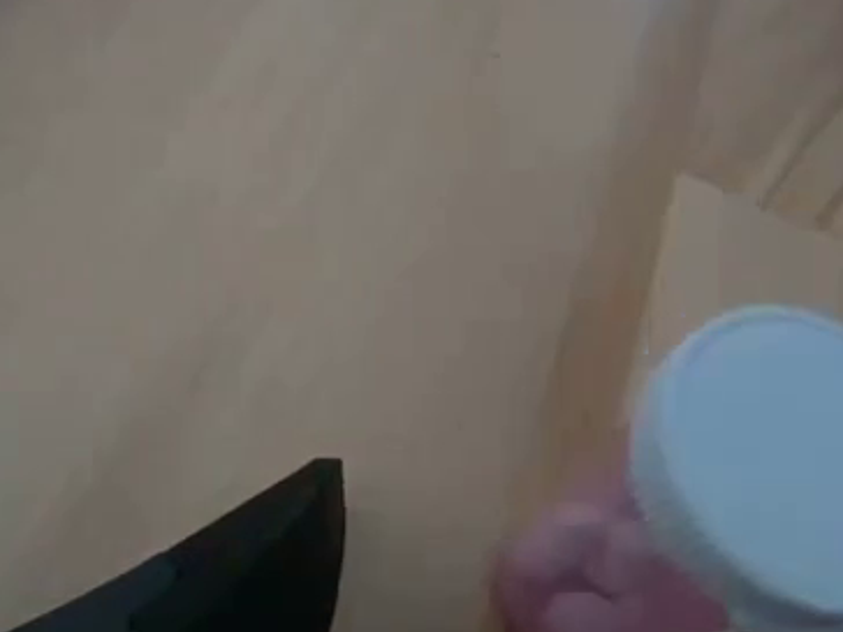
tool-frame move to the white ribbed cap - 16mm to the right, 28mm up and 44mm back
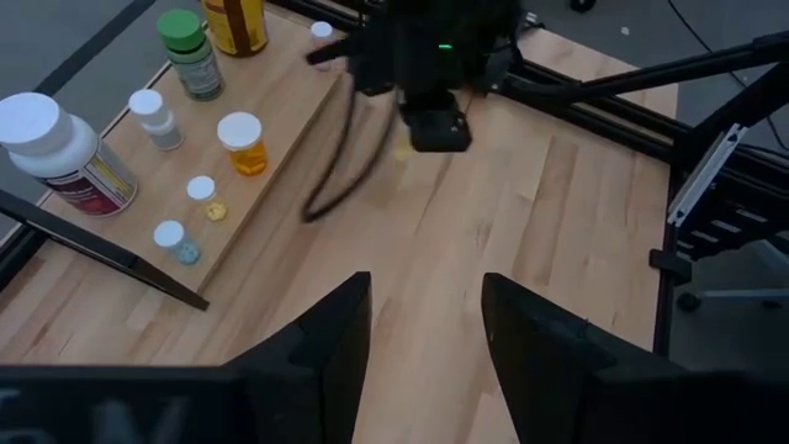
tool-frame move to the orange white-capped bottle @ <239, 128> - 177mm to the left, 9mm up and 333mm forward
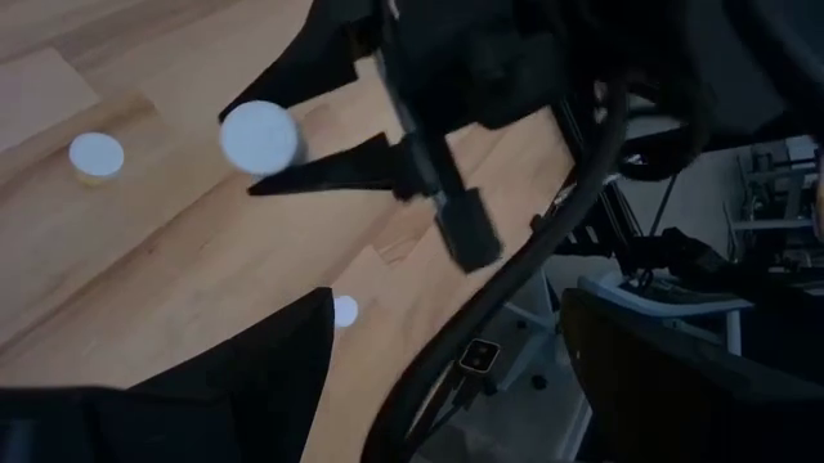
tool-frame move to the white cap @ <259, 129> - 81mm to the left, 36mm up and 96mm forward
